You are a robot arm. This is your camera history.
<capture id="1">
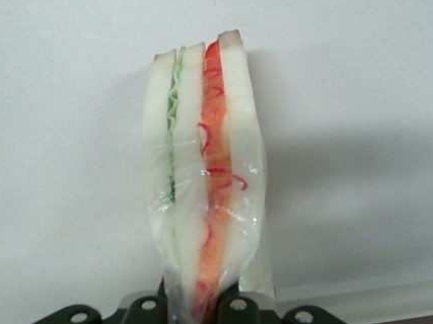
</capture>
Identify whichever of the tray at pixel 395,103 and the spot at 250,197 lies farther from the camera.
tray at pixel 395,103
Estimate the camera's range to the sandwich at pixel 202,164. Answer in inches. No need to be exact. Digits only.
6
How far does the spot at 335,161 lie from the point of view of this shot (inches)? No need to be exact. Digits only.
10
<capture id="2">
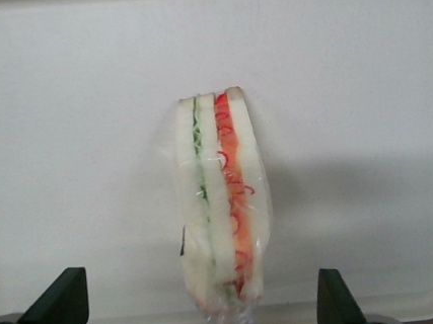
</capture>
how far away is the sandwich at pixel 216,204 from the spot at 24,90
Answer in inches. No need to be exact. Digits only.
7
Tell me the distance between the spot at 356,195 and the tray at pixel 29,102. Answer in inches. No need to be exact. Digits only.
10
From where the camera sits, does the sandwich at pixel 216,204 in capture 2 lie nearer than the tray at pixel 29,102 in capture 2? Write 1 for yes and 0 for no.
1
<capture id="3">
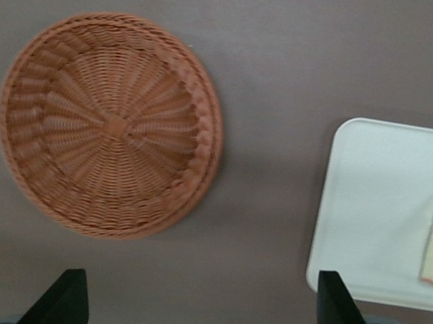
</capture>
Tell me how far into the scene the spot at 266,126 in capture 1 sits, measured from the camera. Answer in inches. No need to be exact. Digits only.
9
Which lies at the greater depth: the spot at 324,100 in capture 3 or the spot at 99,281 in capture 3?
spot at 99,281 in capture 3
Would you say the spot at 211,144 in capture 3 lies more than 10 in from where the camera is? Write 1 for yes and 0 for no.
1
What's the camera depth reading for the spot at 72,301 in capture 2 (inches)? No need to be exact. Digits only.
5
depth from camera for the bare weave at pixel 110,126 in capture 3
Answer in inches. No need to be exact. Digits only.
21
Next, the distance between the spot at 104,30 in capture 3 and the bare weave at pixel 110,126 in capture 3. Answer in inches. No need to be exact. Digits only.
5
